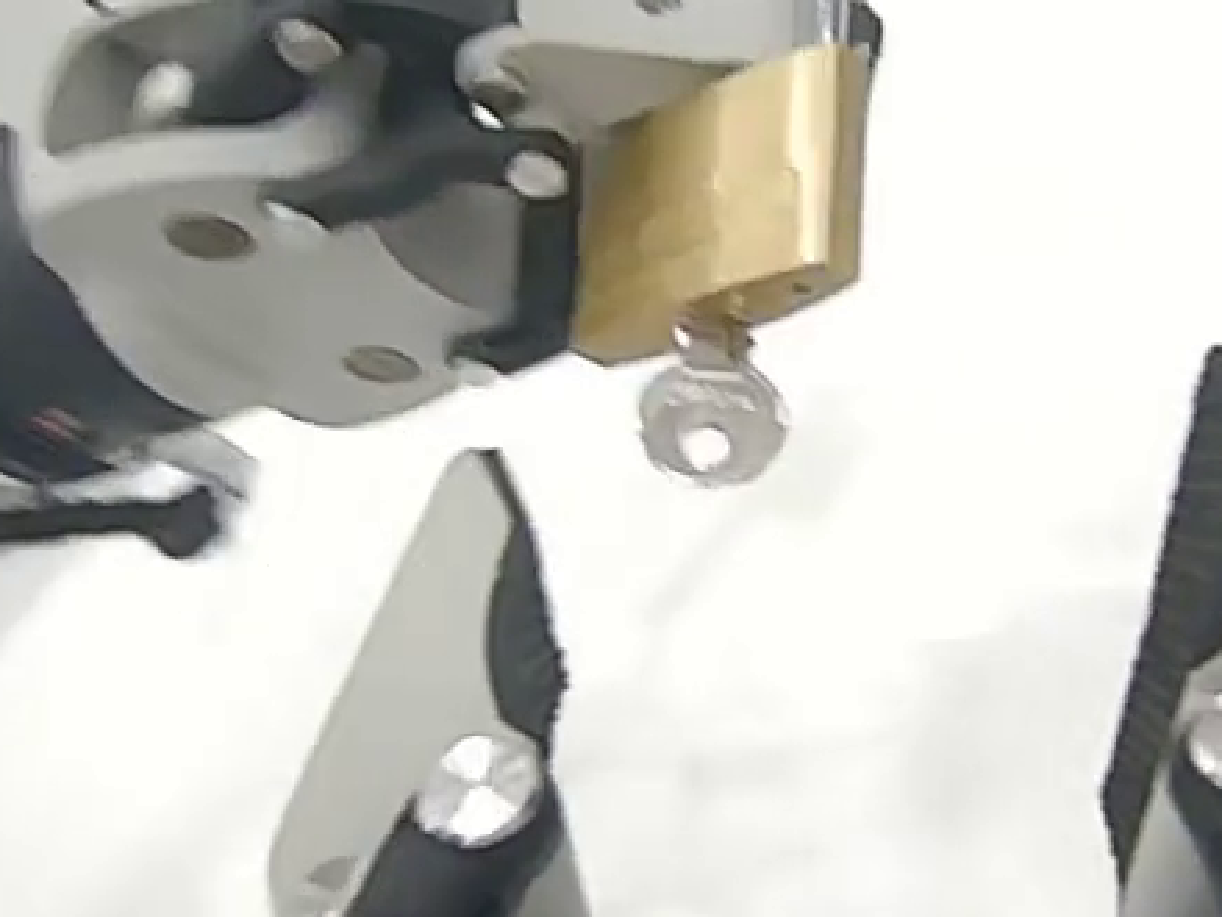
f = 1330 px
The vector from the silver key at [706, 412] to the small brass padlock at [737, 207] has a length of 34 millimeters.
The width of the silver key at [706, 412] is 22 millimeters.
